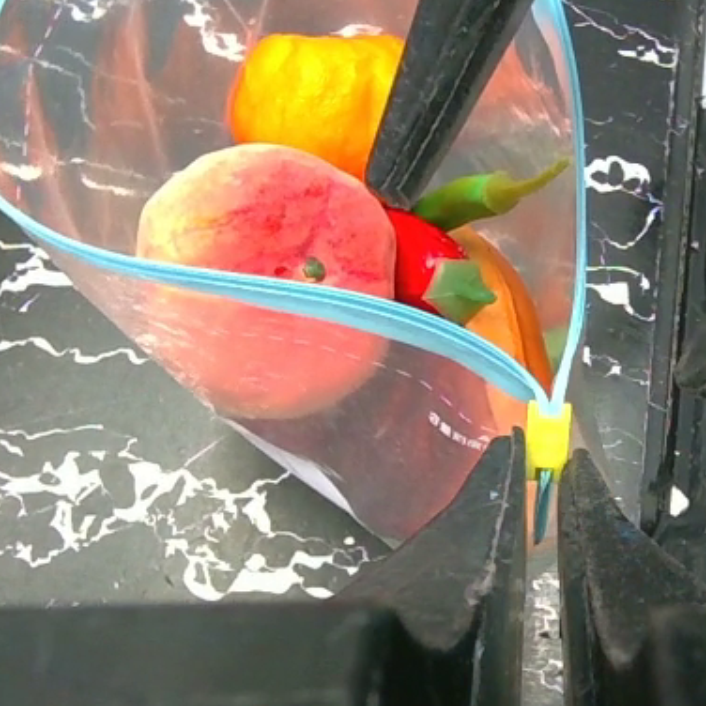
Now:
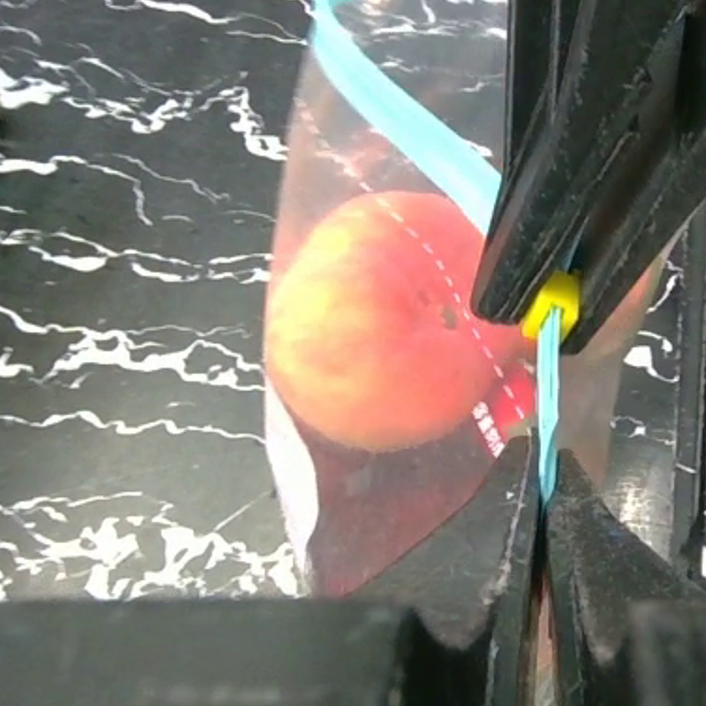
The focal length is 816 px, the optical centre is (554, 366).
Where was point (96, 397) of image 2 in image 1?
[48, 322]
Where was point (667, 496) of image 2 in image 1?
[640, 436]
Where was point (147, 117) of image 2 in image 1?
[87, 2]
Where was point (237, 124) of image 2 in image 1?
[191, 17]
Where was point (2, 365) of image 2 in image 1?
out of view
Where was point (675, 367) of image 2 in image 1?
[651, 305]
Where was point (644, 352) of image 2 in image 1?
[622, 288]
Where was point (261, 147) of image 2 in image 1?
[219, 45]
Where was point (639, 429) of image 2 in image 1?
[615, 368]
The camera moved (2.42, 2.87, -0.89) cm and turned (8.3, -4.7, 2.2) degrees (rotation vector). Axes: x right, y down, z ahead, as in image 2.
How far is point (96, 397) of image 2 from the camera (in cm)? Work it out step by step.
Match in image 1: (48, 322)
Lens distortion: small
Corrected for the turn = (48, 322) rotated by (-8.3, 4.7, -2.2) degrees = (135, 457)
Disparity in y = 457 - 397 = 60 px
Pixels from centre = 457 - 366 = 91 px
Depth = (focal length * move down - pixels from centre * move ahead) / disparity = (816 * 2.87 - 91 * (-0.89)) / 60 = (2341.92 - (-80.99)) / 60 = 2422.91 / 60 = 40.4 cm
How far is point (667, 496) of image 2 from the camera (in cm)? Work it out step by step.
Match in image 1: (640, 436)
Lens distortion: small
Corrected for the turn = (640, 436) rotated by (-8.3, 4.7, -2.2) degrees = (716, 554)
Disparity in y = 554 - 496 = 58 px
Pixels from centre = 554 - 366 = 188 px
Depth = (focal length * move down - pixels from centre * move ahead) / disparity = (816 * 2.87 - 188 * (-0.89)) / 58 = (2341.92 - (-167.32)) / 58 = 2509.24 / 58 = 43.3 cm
